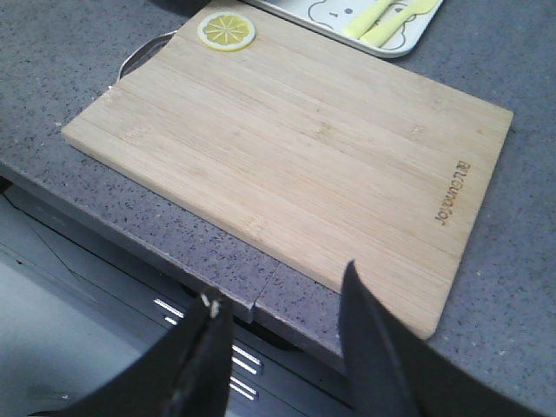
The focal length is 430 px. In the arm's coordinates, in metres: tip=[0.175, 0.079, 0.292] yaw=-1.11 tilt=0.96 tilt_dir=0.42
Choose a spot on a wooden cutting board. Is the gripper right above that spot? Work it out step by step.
Wooden cutting board: at (331, 156)
Where the gripper would land: (271, 414)
Error right in the picture ~ 0.051 m
Error up in the picture ~ 0.195 m
Picture right, in the arm's axes = (cos(yaw), sin(yaw)) = (cos(-1.11), sin(-1.11)) = (0.445, -0.896)
Picture up, in the arm's axes = (-sin(yaw), cos(yaw)) = (0.896, 0.445)
Move = error right * picture right + error up * picture up = 0.051 * (0.445, -0.896) + 0.195 * (0.896, 0.445) = (0.197, 0.041) m
Target = tip + move = (0.175, 0.079) + (0.197, 0.041) = (0.372, 0.120) m
Distance to move = sqrt(0.197**2 + 0.041**2) = 0.201 m
Lined up (within 0.02 m)? 0.201 >= 0.02, so no
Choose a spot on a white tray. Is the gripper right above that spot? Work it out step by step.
White tray: at (323, 16)
Where the gripper would land: (271, 414)
Error right in the picture ~ 0.059 m
Error up in the picture ~ 0.402 m
Picture right, in the arm's axes = (cos(yaw), sin(yaw)) = (cos(-1.11), sin(-1.11)) = (0.445, -0.896)
Picture up, in the arm's axes = (-sin(yaw), cos(yaw)) = (0.896, 0.445)
Move = error right * picture right + error up * picture up = 0.059 * (0.445, -0.896) + 0.402 * (0.896, 0.445) = (0.386, 0.126) m
Target = tip + move = (0.175, 0.079) + (0.386, 0.126) = (0.561, 0.205) m
Distance to move = sqrt(0.386**2 + 0.126**2) = 0.406 m
Lined up (within 0.02 m)? 0.406 >= 0.02, so no
